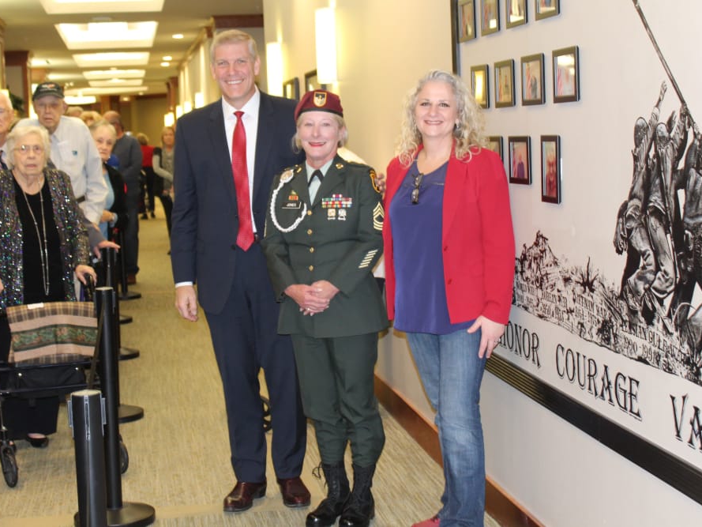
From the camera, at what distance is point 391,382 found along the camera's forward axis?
518 cm

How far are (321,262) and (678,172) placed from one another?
4.60 ft

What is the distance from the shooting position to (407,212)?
3012 mm

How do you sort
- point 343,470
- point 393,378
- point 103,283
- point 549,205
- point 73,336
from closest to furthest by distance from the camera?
point 549,205, point 343,470, point 73,336, point 393,378, point 103,283

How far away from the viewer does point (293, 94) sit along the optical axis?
7371mm

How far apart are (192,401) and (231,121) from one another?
244 cm

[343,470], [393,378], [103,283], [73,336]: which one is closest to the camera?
[343,470]

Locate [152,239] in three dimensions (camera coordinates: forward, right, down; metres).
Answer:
(15.50, -3.28, -0.41)

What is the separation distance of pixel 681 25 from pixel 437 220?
107 cm

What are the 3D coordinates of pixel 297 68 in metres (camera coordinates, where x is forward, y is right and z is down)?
(7.36, -0.42, -1.53)

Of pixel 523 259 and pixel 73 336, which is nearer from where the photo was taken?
pixel 523 259

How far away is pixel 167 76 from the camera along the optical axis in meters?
27.9

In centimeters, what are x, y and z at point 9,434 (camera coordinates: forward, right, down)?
(453, -165, 82)

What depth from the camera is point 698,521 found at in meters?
2.12

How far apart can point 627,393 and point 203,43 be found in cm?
1536

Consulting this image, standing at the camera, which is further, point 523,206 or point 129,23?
point 129,23

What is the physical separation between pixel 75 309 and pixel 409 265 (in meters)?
1.77

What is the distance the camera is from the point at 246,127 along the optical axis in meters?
3.59

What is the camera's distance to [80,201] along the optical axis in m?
6.02

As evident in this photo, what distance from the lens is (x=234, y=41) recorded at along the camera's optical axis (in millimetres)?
3480

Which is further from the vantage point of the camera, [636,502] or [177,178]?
[177,178]

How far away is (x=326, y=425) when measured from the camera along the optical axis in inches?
133

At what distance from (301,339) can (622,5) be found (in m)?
1.59
